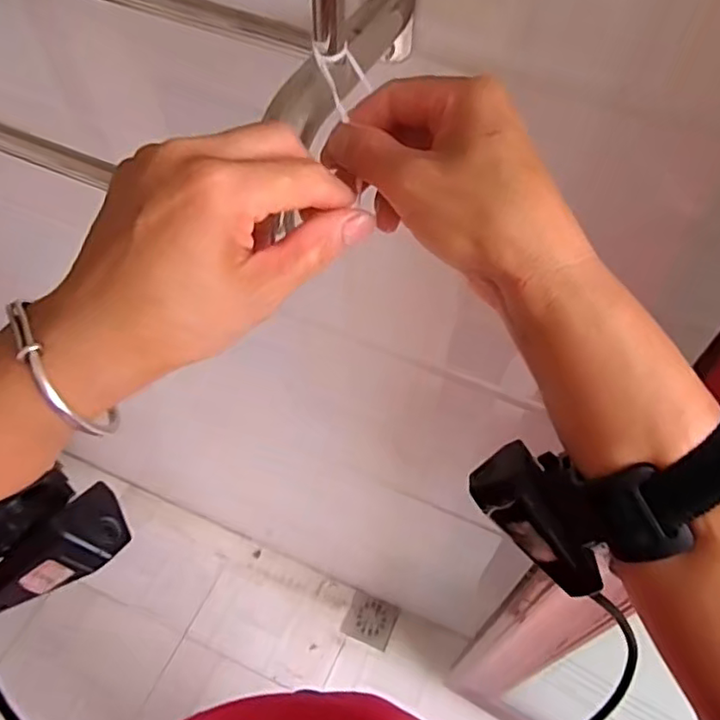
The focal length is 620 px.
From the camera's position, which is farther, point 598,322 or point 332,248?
point 332,248

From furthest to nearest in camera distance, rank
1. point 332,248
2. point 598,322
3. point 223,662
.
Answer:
point 223,662
point 332,248
point 598,322

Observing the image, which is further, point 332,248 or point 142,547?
point 142,547

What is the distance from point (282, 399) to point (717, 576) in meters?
1.343

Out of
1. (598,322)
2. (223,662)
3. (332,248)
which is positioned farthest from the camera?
(223,662)

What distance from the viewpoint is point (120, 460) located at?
4.862 ft

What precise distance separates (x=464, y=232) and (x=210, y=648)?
1.304 metres

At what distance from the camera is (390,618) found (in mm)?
1366

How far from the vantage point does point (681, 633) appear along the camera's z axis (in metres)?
0.228

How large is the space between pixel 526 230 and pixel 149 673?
1.335 m

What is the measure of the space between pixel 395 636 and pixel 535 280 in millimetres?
1296

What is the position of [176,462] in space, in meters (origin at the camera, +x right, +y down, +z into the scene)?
(-0.439, 0.246, 1.499)

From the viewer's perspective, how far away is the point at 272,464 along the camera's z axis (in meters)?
1.496

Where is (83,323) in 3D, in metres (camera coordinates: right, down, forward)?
(-0.094, -0.012, 0.215)

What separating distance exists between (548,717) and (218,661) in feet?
2.175

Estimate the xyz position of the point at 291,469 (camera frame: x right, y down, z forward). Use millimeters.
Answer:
(-164, 262, 1484)

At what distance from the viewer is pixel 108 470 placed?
4.841 ft

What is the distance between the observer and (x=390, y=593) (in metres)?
1.377

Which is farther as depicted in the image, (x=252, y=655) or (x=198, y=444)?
(x=198, y=444)

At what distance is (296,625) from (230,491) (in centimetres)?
34.4

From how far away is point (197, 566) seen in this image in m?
1.397

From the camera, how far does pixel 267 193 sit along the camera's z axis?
216 millimetres

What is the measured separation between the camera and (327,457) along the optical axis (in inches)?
58.46
